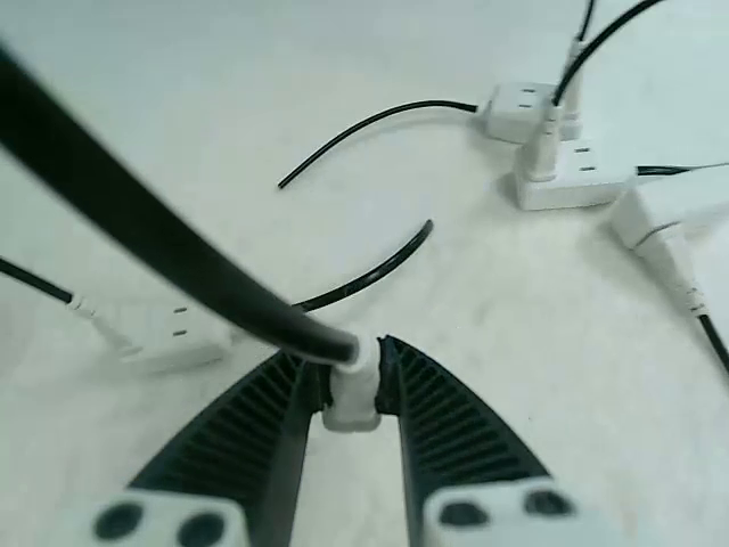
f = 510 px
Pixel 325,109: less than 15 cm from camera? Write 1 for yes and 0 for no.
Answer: 0
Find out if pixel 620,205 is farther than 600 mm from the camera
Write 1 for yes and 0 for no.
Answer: 0
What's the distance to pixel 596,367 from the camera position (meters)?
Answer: 0.217 m.
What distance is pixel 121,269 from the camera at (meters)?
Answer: 0.271 m.
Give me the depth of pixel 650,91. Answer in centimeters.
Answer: 28.8 cm.
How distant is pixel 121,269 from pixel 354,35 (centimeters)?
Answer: 21.1 cm.
